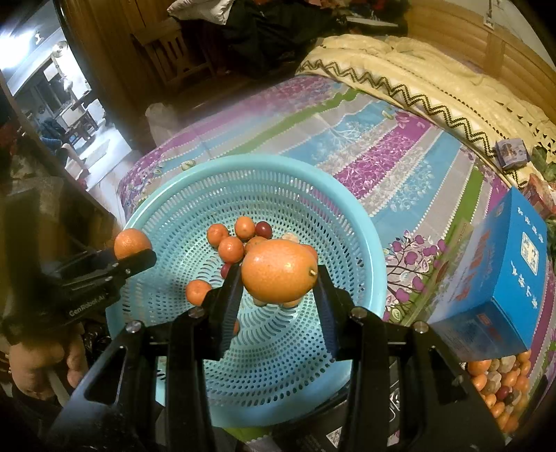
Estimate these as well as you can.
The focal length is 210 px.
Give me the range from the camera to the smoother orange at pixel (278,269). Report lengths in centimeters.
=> 10.4cm
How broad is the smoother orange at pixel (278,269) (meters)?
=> 0.040m
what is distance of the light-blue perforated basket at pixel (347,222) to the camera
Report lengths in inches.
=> 9.5in
